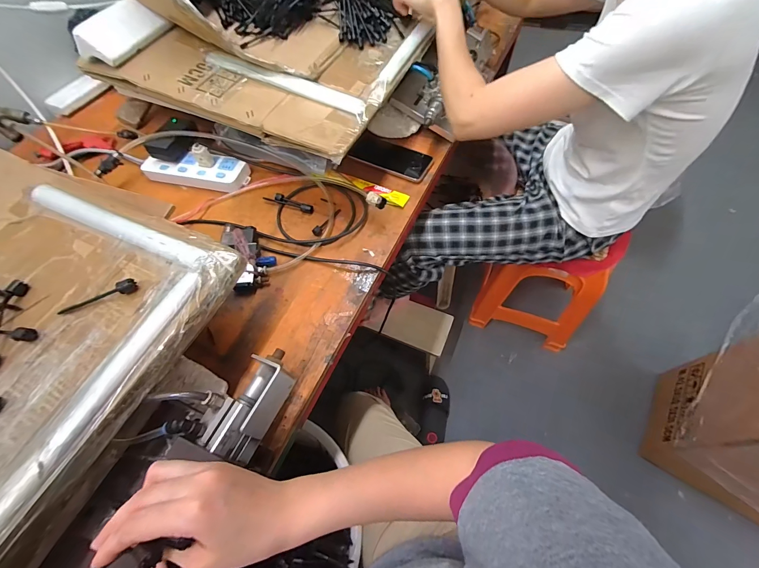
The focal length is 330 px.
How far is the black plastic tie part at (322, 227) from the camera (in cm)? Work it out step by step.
Opposite edges: (313, 235), (340, 209)
True size ≈ 6.8 cm
Apparent size = √((340 - 313)² + (235 - 209)²) = 37 px
Depth = focal length · true size / apparent size = 330 · 6.8 / 37 = 60.6 cm
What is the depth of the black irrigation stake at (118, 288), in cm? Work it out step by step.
Opposite edges: (57, 312), (138, 286)
True size ≈ 9.7 cm
Apparent size = √((138 - 57)² + (312 - 286)²) = 85 px
Depth = focal length · true size / apparent size = 330 · 9.7 / 85 = 37.7 cm
